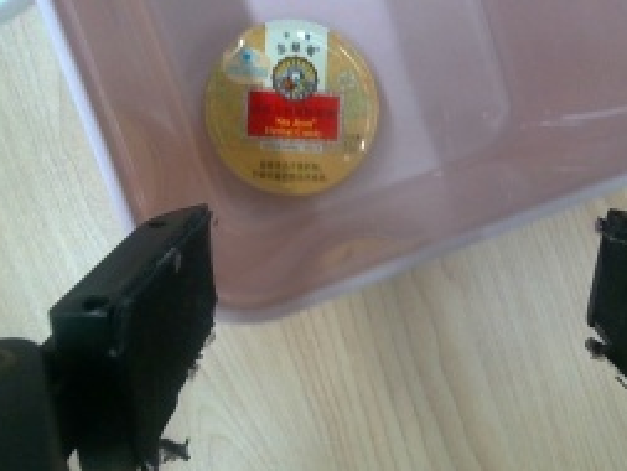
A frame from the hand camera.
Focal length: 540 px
1. Which is closer to the camera if you compare the point at <553, 75> and the point at <172, 462>?
point at <553, 75>
2. Measure the straight-line distance from the round gold tin at <291, 107> to the point at <172, 462>. Use mm. Leave out the unit.
171
3. Hey, which is nearer the camera, the point at <449, 340> or the point at <177, 323>?
point at <177, 323>
4. Give the depth of the round gold tin at <291, 107> relative to the camera. Use mm. Leave out the unit.
230
5. Distance between the point at <449, 340> and the point at <447, 102> please
Use mm. Leave out the unit.
114
6. What distance is the point at <618, 75> from the camera at (mm)? Leave out the unit.
167
7. Distance of the point at <447, 102> from the lens (mm)? Leave out the unit.
244
8. What distance is there between the point at <553, 75> and the point at <177, 323> (mm)? Leave out the unit.
184
